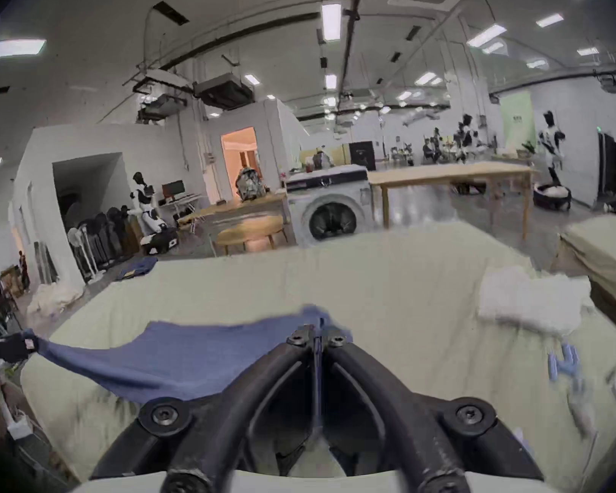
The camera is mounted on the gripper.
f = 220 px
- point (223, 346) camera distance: 46.2cm
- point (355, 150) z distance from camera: 731.2cm
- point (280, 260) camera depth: 90.9cm
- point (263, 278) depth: 78.8cm
